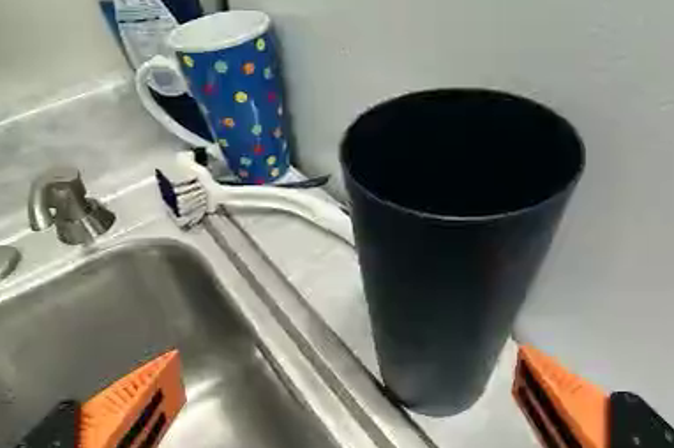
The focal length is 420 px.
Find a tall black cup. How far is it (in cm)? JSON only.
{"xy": [459, 175], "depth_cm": 20.0}
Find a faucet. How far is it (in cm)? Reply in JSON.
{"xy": [59, 184], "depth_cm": 36.7}
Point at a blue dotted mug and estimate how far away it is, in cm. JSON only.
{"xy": [228, 66], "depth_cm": 33.6}
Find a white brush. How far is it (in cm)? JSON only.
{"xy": [193, 193], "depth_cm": 37.5}
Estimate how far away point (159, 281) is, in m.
0.408
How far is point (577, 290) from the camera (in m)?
0.221
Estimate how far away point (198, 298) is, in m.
0.407
